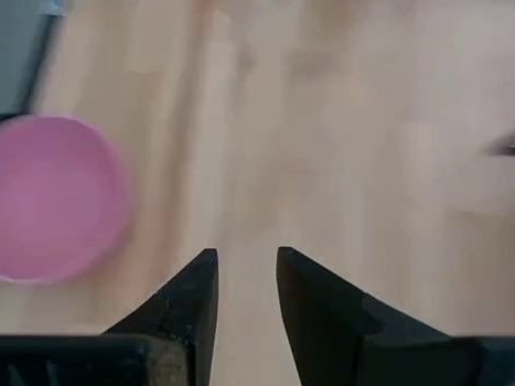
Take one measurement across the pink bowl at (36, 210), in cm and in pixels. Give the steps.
Actual span ~ 14.8 cm
Edge pixels: (34, 281), (41, 117)
Span in pixels = sqrt((41 - 34)**2 + (281 - 117)**2) = 164 px
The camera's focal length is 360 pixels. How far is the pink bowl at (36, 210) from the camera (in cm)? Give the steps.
Depth = focal length * actual span / span in pixels = 360 * 14.8 / 164 = 32.5 cm
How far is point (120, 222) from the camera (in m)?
0.307
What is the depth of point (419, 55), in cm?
41.1
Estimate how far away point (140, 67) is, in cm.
41.9
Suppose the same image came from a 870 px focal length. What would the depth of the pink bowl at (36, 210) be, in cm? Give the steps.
Depth = focal length * actual span / span in pixels = 870 * 14.8 / 164 = 78.5 cm
